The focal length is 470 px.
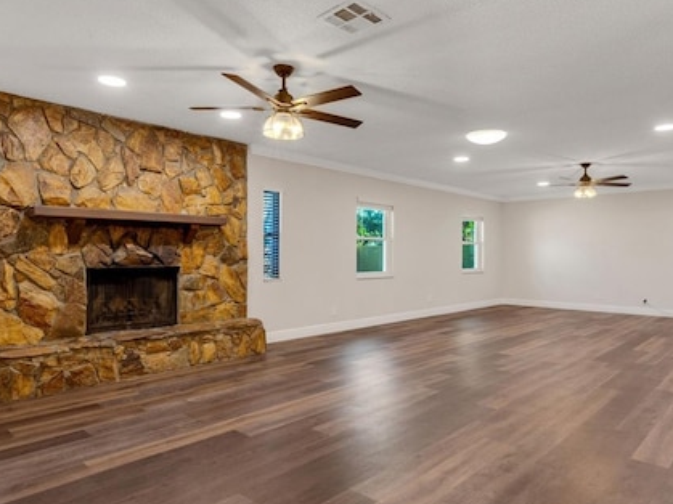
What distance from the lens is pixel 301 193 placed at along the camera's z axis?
6.68 m

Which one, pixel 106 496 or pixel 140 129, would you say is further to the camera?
pixel 140 129

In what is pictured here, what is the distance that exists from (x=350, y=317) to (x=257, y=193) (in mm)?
2504

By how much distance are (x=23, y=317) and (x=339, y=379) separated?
2.92m

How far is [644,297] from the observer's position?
351 inches

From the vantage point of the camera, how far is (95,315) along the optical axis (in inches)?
192

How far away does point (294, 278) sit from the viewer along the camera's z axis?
6.59m

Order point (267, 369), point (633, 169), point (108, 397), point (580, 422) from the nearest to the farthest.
point (580, 422) → point (108, 397) → point (267, 369) → point (633, 169)

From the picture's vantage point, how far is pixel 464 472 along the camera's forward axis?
2.57 meters

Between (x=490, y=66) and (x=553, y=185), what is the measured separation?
624cm

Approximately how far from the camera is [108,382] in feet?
14.6

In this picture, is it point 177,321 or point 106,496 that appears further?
point 177,321

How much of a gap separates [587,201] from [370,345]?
6.41m

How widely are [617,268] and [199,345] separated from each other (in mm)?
8221

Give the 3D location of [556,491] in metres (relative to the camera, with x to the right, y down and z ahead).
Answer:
(1.12, 1.22, 2.35)

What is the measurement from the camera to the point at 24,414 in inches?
142

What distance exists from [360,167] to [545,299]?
5.65m

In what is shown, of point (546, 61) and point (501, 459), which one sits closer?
point (501, 459)

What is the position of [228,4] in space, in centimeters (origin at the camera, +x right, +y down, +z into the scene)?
(-59, -136, 263)

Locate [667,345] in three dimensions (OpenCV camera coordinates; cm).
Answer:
(428, 121, 594)

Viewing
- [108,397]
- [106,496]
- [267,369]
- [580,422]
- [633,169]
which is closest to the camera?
[106,496]

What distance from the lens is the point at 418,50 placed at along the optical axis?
3.16m

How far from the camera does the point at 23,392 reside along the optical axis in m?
4.00
